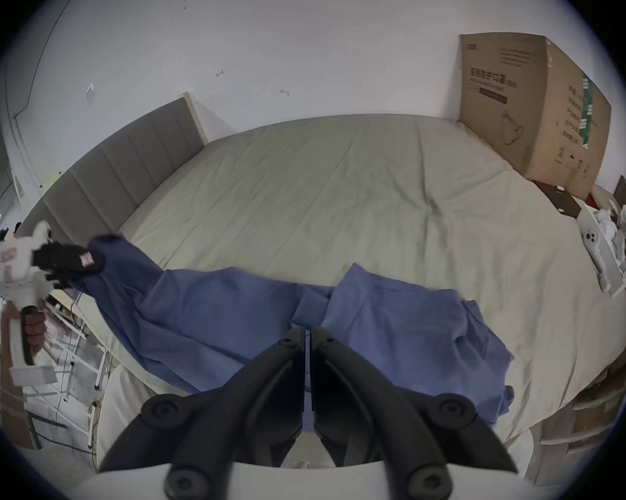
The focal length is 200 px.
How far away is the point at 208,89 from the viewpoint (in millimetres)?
803

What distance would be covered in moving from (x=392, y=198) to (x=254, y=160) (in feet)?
1.57

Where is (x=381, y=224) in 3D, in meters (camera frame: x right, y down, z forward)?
(0.117, -0.044, 0.328)

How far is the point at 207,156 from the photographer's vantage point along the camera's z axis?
816 mm

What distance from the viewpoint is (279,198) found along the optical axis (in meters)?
0.43

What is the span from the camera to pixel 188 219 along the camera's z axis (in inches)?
17.90

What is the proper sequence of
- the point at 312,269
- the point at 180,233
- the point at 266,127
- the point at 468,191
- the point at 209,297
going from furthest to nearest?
the point at 266,127
the point at 180,233
the point at 468,191
the point at 312,269
the point at 209,297

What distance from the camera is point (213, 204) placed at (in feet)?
1.55

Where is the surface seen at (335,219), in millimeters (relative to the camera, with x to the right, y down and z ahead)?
(41, -54, 353)

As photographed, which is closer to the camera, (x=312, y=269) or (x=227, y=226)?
(x=312, y=269)

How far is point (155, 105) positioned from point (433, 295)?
1.72 meters

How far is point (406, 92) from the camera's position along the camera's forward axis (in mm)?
720

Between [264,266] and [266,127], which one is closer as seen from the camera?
[264,266]

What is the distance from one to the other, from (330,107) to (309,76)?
0.20m

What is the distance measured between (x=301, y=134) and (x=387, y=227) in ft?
1.97

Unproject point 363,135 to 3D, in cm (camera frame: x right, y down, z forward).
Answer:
(17.7, -39.9, 61.5)

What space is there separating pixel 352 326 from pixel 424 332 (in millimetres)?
80

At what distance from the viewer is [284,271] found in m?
0.30

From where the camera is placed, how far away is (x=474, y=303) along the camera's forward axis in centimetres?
18.5

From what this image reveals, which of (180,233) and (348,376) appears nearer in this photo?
(348,376)

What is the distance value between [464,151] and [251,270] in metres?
0.70

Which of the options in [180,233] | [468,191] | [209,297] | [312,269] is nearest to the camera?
[209,297]

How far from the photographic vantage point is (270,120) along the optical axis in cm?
95.3
